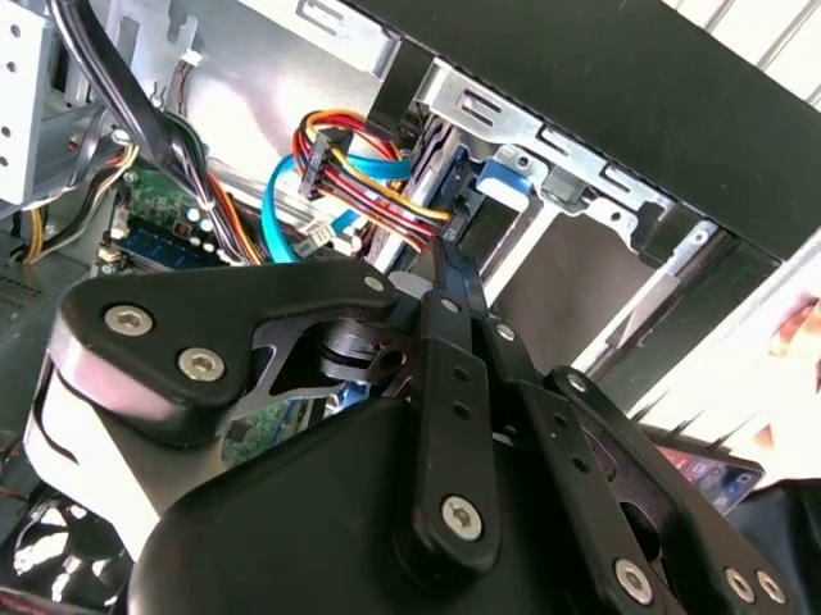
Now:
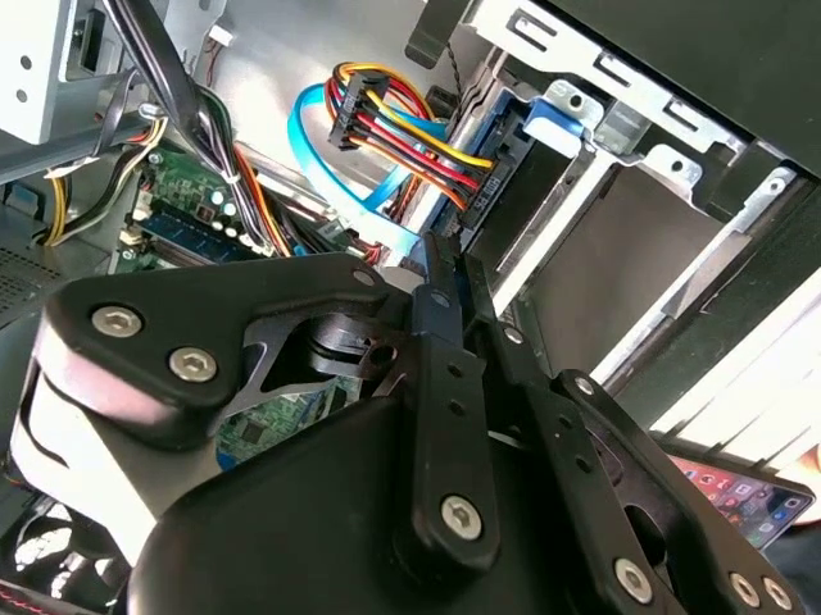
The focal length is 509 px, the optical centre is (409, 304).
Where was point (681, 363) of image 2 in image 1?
[622, 387]
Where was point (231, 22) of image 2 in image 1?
[200, 43]
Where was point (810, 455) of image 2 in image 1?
[762, 435]
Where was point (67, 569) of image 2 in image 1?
[65, 571]
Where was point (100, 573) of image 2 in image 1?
[97, 574]
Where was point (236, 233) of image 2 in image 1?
[214, 248]
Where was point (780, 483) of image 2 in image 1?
[733, 461]
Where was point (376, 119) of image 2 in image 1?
[340, 174]
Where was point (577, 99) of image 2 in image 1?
[524, 160]
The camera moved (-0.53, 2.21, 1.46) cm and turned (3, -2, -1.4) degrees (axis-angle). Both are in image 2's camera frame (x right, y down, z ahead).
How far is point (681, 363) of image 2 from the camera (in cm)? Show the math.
Same point in image 1: (622, 387)
Lens distortion: small
Corrected for the turn = (622, 387) rotated by (-3, 2, 1.4) degrees = (643, 422)
Parallax in y = 422 - 363 = 59 px
Pixels from centre = 422 - 304 = 118 px
Depth = (focal length * move down - pixels from centre * move ahead) / parallax = (509 * 2.21 - 118 * 1.46) / 59 = (1124.89 - 172.28) / 59 = 952.61 / 59 = 16.1 cm
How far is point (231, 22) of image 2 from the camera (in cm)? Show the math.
Same point in image 1: (200, 43)
Lens distortion: small
Corrected for the turn = (200, 43) rotated by (-3, 2, 1.4) degrees = (231, 74)
Parallax in y = 74 - 22 = 52 px
Pixels from centre = 74 - 304 = -230 px
Depth = (focal length * move down - pixels from centre * move ahead) / parallax = (509 * 2.21 - (-230) * 1.46) / 52 = (1124.89 - (-335.8)) / 52 = 1460.69 / 52 = 28.1 cm
